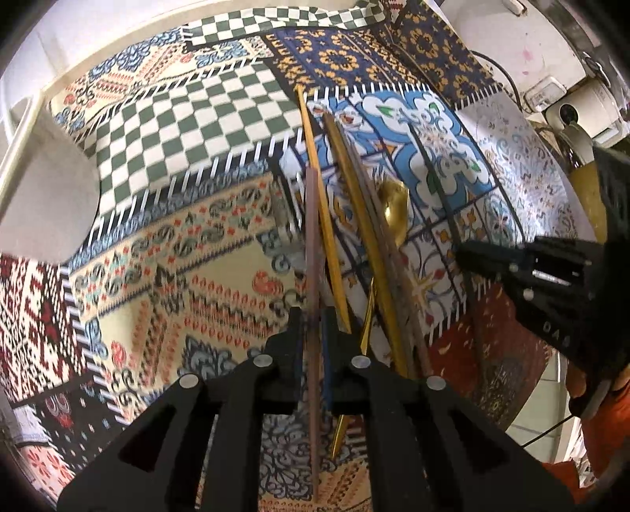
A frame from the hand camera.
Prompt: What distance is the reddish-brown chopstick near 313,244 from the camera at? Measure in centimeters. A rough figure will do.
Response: 14 cm.

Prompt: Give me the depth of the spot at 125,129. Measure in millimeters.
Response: 128 mm.

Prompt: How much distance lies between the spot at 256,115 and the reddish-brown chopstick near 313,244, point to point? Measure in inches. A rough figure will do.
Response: 4 in.

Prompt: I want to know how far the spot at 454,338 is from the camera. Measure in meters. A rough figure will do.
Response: 0.16 m.

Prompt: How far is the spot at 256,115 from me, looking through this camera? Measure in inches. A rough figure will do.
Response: 6 in.

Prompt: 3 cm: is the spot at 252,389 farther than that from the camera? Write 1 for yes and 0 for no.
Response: 1

